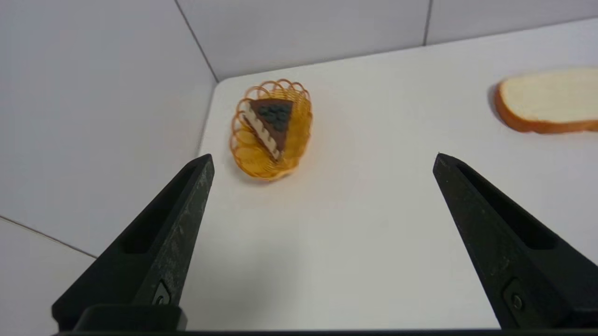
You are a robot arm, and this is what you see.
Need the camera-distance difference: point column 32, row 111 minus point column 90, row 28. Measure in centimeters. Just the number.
-6.8
